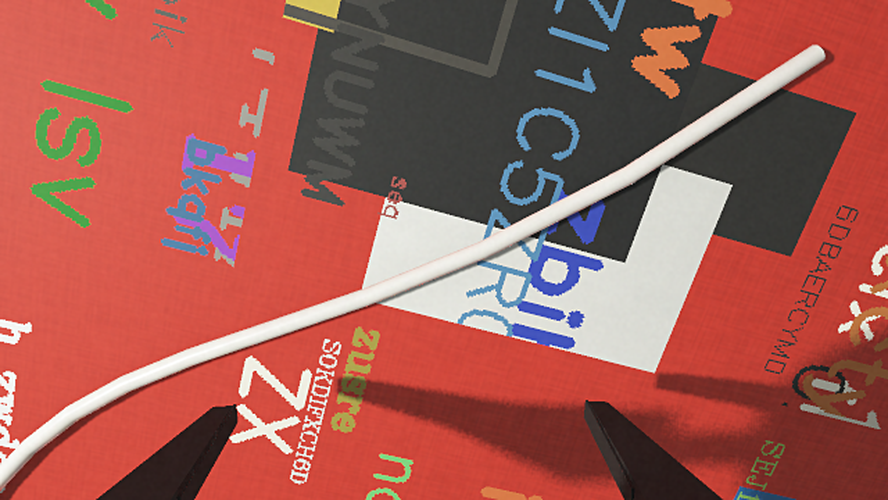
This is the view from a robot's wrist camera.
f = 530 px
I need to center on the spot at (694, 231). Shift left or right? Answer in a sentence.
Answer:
Relative to the end effector, the spot at (694, 231) falls on the right.
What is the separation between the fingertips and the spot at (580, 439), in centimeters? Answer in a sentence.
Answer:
The distance separating the spot at (580, 439) from the fingertips is 7.1 centimeters.
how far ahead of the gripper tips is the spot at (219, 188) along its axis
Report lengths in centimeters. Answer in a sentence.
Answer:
Projected onto the approach axis, the distance from the fingertips to the spot at (219, 188) comes to 2.8 centimeters.
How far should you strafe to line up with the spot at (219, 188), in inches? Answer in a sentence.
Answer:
The left/right displacement of the spot at (219, 188) relative to the tool tip is 2.3 inches left.
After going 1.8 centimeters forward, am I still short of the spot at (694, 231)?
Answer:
Yes.
